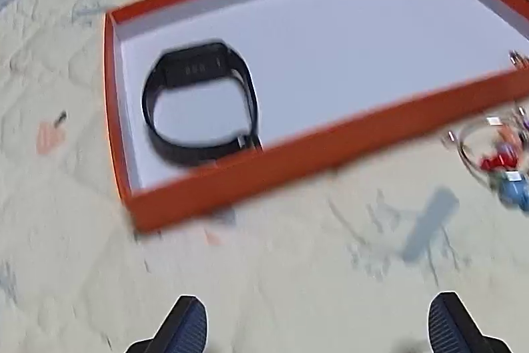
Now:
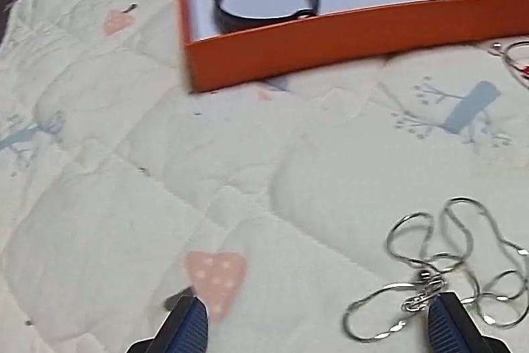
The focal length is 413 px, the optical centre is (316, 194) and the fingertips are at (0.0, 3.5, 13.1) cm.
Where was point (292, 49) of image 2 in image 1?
[233, 182]
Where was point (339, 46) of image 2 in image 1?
[284, 170]
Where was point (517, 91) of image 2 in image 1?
[475, 193]
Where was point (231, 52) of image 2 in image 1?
[168, 195]
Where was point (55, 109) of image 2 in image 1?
[2, 258]
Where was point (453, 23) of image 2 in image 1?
[403, 123]
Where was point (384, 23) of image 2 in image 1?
[329, 141]
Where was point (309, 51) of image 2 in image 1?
[252, 181]
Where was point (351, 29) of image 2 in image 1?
[294, 154]
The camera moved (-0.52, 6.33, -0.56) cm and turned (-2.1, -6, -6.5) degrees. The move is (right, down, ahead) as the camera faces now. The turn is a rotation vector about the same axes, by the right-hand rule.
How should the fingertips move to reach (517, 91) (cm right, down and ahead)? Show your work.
Match in image 1: (475, 193)
Lens distortion: too large to triangulate
Estimated depth ≈ 21.6 cm
Right of the camera ≈ 11.8 cm
Down from the camera ≈ -6.0 cm
Offset = (right, down, depth) - fingertips = (11.8, -6.0, 21.6) - (0.0, 3.5, 13.1) = (11.8, -9.5, 8.5) cm
If I closed now, would that point be between the fingertips? no
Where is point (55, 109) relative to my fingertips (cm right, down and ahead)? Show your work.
Match in image 1: (2, 258)
Lens distortion: too large to triangulate
Estimated depth ≈ 21.6 cm
Right of the camera ≈ -16.3 cm
Down from the camera ≈ -5.3 cm
Offset = (right, down, depth) - fingertips = (-16.3, -5.3, 21.6) - (0.0, 3.5, 13.1) = (-16.3, -8.8, 8.5) cm
If I closed now, would that point be between the fingertips? no
